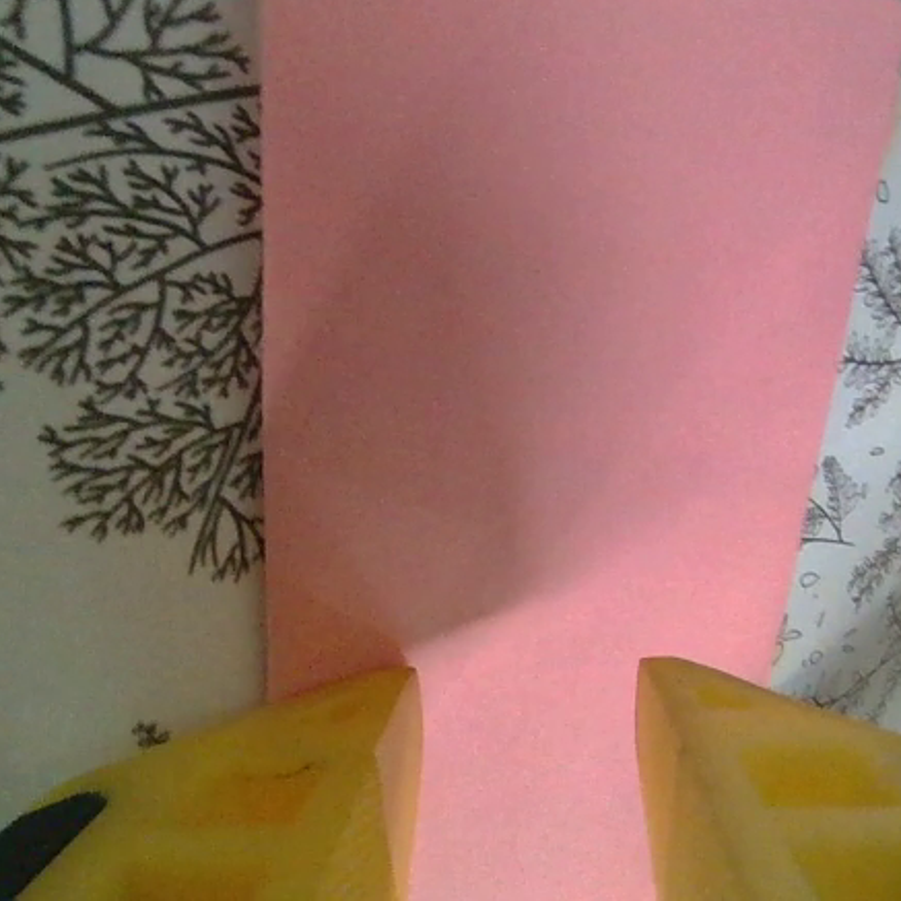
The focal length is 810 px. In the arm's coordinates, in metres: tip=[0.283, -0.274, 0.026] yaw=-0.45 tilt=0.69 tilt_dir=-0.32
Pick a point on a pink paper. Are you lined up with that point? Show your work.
Pink paper: pixel (574, 143)
Going straight down, the gripper lands at: (479, 660)
Offset right in the picture ≈ 0.014 m
Offset up in the picture ≈ 0.061 m
Picture right, in the arm's axes = (cos(yaw), sin(yaw)) = (cos(-0.45), sin(-0.45)) = (0.900, -0.435)
Picture up, in the arm's axes = (-sin(yaw), cos(yaw)) = (0.435, 0.900)
Move = offset right · picture right + offset up · picture up = 0.014 · (0.900, -0.435) + 0.061 · (0.435, 0.900) = (0.039, 0.049) m
Goal = tip + move = (0.283, -0.274) + (0.039, 0.049) = (0.322, -0.225) m
Length of the move = √(0.039² + 0.049²) = 0.063 m
Lined up (within 0.02 m)? 0.063 ≥ 0.02, so no
